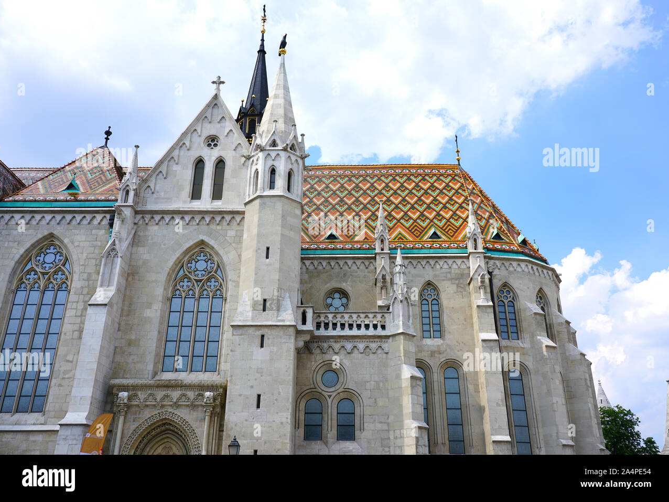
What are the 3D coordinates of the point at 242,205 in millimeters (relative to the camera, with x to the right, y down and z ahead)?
(-3965, -1946, 22704)

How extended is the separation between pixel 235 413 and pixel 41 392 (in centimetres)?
814

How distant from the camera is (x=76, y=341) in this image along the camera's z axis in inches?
817

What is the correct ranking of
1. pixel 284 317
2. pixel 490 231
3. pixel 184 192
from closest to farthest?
pixel 284 317
pixel 184 192
pixel 490 231

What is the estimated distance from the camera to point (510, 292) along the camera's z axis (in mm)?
27120

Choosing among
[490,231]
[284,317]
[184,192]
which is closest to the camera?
[284,317]

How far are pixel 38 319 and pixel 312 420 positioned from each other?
11887 millimetres

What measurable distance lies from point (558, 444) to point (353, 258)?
12725mm

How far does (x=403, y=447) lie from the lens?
18772mm

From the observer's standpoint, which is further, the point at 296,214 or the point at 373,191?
the point at 373,191

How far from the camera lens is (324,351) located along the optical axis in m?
21.0

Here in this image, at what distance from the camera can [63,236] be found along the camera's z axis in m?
22.9

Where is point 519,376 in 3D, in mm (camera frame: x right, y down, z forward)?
(8867, 5992, 25136)

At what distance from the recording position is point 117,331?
2053 cm

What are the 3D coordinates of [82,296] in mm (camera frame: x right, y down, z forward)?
(-10328, 1868, 21621)

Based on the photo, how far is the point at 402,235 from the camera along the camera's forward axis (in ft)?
95.1

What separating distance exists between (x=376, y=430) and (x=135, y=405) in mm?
8883

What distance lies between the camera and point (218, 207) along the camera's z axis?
2260 cm

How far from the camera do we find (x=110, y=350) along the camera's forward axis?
2004 cm

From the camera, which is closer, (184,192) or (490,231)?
(184,192)

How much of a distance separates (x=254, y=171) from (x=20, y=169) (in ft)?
54.7

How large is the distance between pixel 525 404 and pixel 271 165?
16.0 m
